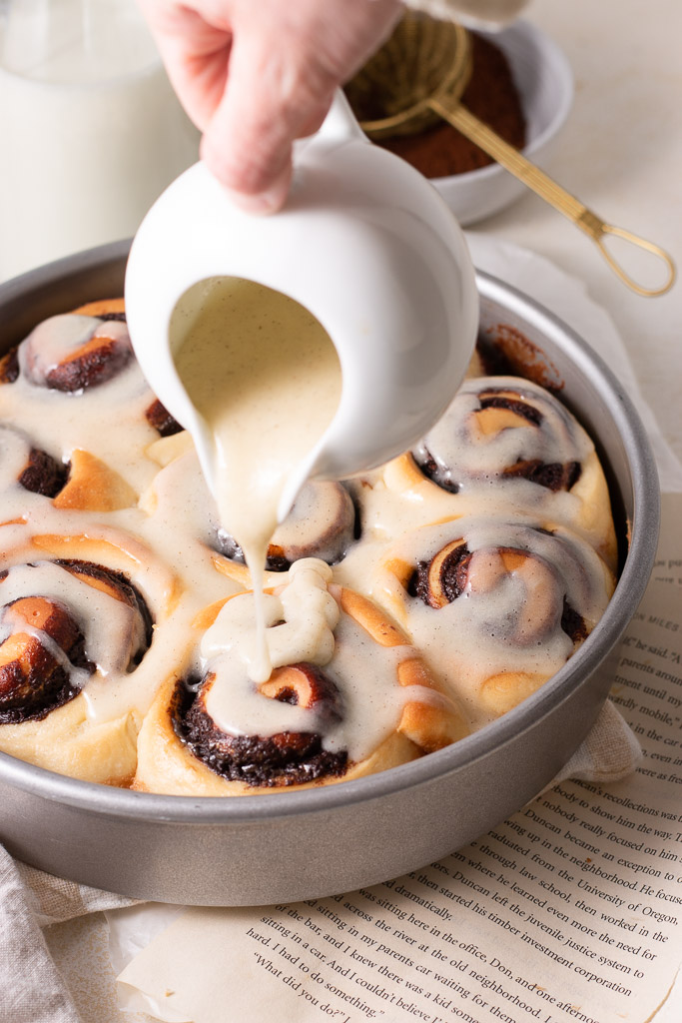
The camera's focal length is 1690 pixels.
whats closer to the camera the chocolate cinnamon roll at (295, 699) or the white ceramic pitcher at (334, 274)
The white ceramic pitcher, by the look of it.
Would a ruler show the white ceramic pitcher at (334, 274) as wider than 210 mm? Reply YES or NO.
NO
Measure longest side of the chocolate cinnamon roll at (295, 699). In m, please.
I'd guess 0.08 m.
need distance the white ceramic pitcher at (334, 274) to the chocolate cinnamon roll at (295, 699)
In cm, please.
Roughly 13 cm.
